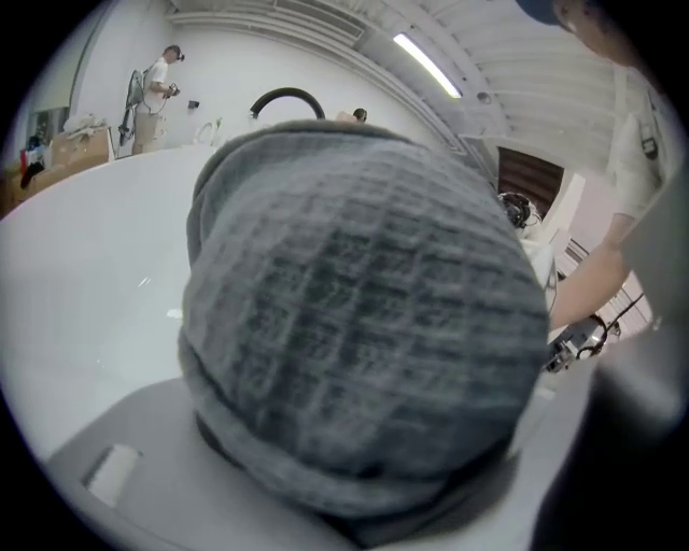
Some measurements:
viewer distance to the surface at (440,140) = 2.51 m
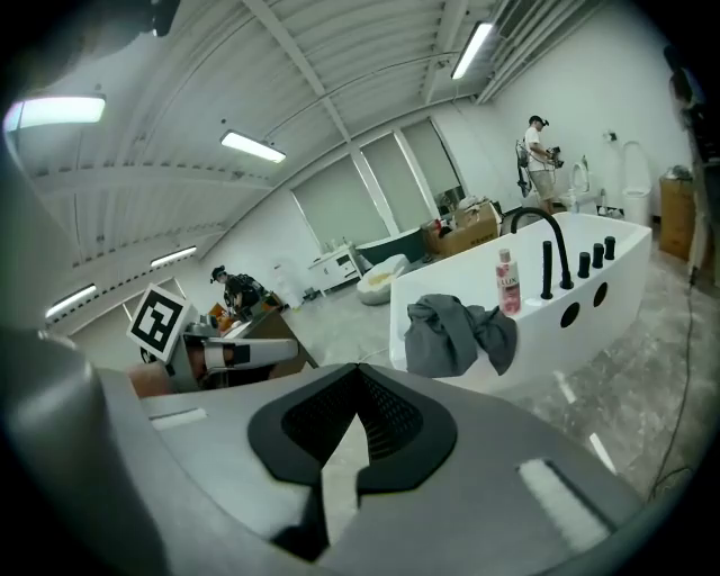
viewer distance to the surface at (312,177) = 3.21 m
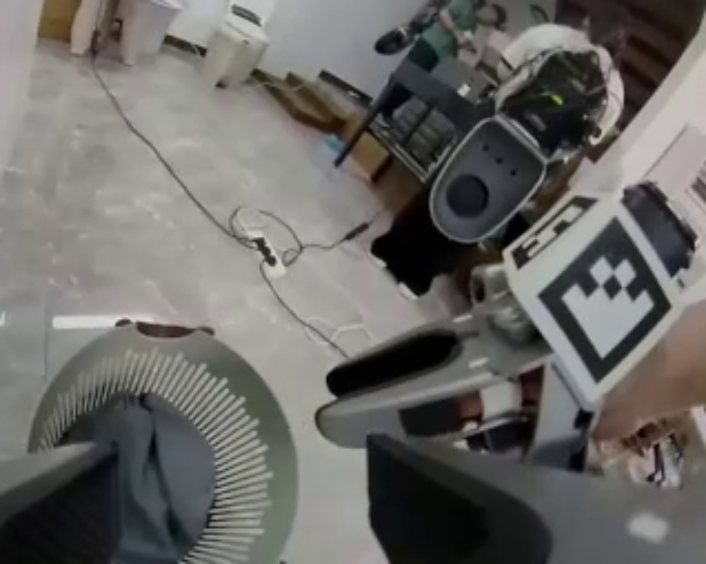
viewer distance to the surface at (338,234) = 1.58 m
